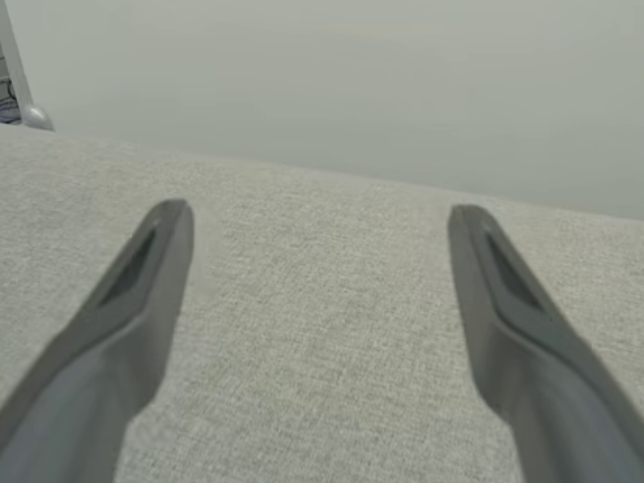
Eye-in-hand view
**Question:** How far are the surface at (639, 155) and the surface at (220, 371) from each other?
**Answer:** About 43.9 cm

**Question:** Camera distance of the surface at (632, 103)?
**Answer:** About 51.5 cm

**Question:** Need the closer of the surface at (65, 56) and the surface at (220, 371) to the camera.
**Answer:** The surface at (220, 371)

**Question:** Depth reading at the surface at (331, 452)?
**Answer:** About 21.3 cm

